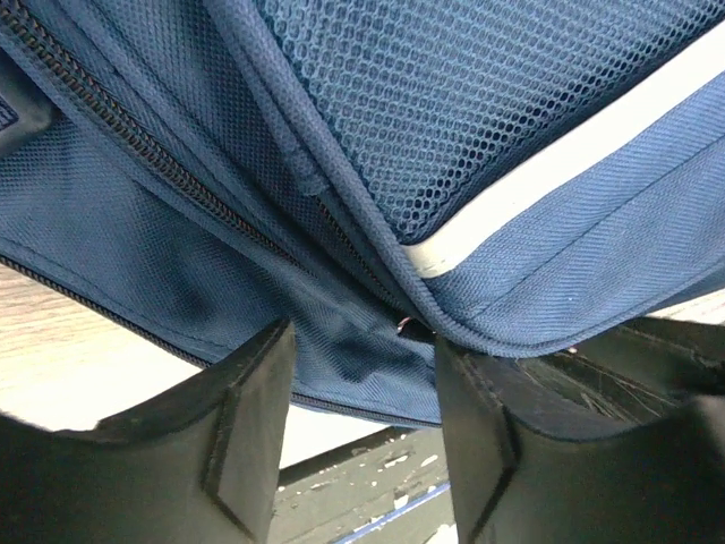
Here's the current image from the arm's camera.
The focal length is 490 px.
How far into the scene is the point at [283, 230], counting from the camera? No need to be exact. 117 mm
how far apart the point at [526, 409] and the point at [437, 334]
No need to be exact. 46 mm
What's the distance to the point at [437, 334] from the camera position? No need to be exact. 127 mm
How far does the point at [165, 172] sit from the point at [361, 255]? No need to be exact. 46 mm
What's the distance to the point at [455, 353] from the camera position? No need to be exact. 116 mm
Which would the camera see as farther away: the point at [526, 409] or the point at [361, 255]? the point at [361, 255]
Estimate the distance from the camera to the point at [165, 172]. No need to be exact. 107 mm
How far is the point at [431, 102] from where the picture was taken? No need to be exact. 89 mm
